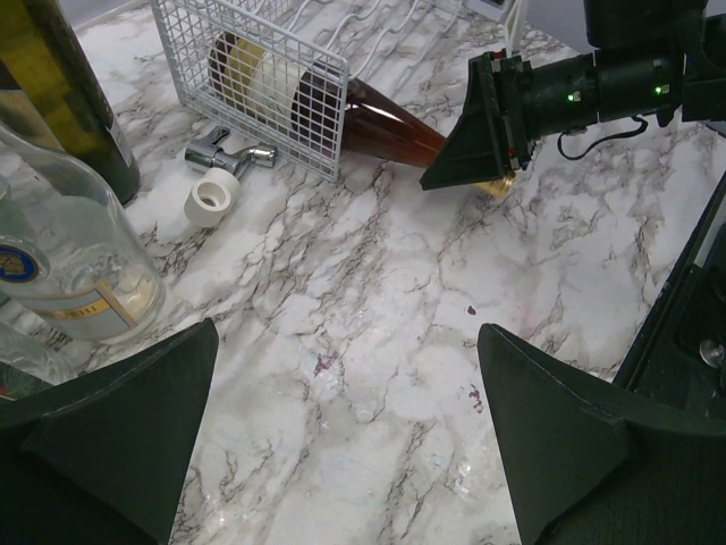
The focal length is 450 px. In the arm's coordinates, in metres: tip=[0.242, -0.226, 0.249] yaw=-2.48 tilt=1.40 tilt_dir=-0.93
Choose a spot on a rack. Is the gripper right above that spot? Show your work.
Rack: at (266, 67)
Going straight down, the gripper lands at: (326, 449)
Gap right in the image ≈ -0.075 m
Gap up in the image ≈ 0.323 m
Image right, in the arm's axes = (cos(yaw), sin(yaw)) = (cos(-2.48), sin(-2.48)) = (-0.789, -0.614)
Image up, in the arm's axes = (-sin(yaw), cos(yaw)) = (0.614, -0.789)
Move = gap right × image right + gap up × image up = -0.075 × (-0.789, -0.614) + 0.323 × (0.614, -0.789) = (0.257, -0.209) m
New position = tip + move = (0.242, -0.226) + (0.257, -0.209) = (0.499, -0.435) m
Distance to move = √(0.257² + (-0.209)²) = 0.331 m
Lined up (within 0.02 m)? 0.331 ≥ 0.02, so no
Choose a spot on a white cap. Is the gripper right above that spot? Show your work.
White cap: at (212, 195)
Going straight down, the gripper lands at: (326, 449)
Gap right in the image ≈ -0.113 m
Gap up in the image ≈ 0.205 m
Image right, in the arm's axes = (cos(yaw), sin(yaw)) = (cos(-2.48), sin(-2.48)) = (-0.789, -0.614)
Image up, in the arm's axes = (-sin(yaw), cos(yaw)) = (0.614, -0.789)
Move = gap right × image right + gap up × image up = -0.113 × (-0.789, -0.614) + 0.205 × (0.614, -0.789) = (0.215, -0.092) m
New position = tip + move = (0.242, -0.226) + (0.215, -0.092) = (0.457, -0.318) m
Distance to move = √(0.215² + (-0.092)²) = 0.234 m
Lined up (within 0.02 m)? 0.234 ≥ 0.02, so no
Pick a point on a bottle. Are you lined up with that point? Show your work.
Bottle: at (76, 266)
Going straight down, the gripper lands at: (326, 449)
Gap right in the image ≈ -0.159 m
Gap up in the image ≈ 0.081 m
Image right, in the arm's axes = (cos(yaw), sin(yaw)) = (cos(-2.48), sin(-2.48)) = (-0.789, -0.614)
Image up, in the arm's axes = (-sin(yaw), cos(yaw)) = (0.614, -0.789)
Move = gap right × image right + gap up × image up = -0.159 × (-0.789, -0.614) + 0.081 × (0.614, -0.789) = (0.175, 0.034) m
New position = tip + move = (0.242, -0.226) + (0.175, 0.034) = (0.417, -0.192) m
Distance to move = √(0.175² + 0.034²) = 0.178 m
Lined up (within 0.02 m)? 0.178 ≥ 0.02, so no
